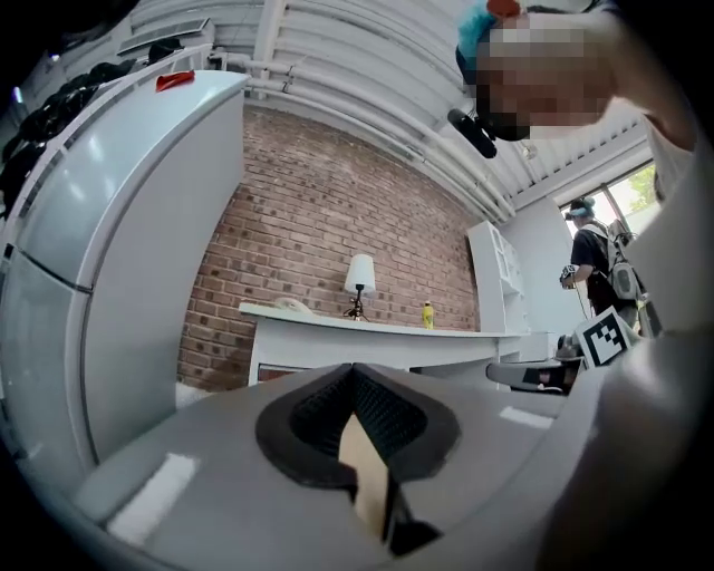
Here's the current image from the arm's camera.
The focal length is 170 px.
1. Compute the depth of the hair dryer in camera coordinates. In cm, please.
No hair dryer in view
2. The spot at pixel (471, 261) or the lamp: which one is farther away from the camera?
spot at pixel (471, 261)
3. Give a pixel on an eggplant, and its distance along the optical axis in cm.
Not visible
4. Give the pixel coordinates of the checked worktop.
Not in frame
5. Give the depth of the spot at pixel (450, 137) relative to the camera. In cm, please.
153.0
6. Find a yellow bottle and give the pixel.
(425, 317)
